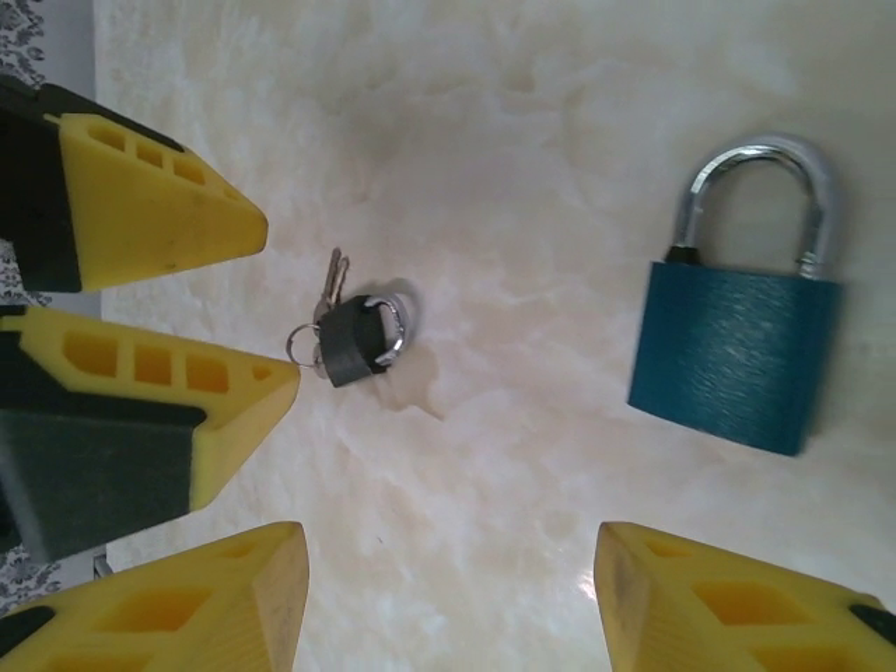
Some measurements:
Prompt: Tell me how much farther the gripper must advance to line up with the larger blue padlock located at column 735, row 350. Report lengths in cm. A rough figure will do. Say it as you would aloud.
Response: Three centimetres.

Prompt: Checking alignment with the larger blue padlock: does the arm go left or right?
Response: Right.

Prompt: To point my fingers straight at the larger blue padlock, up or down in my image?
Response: Up.

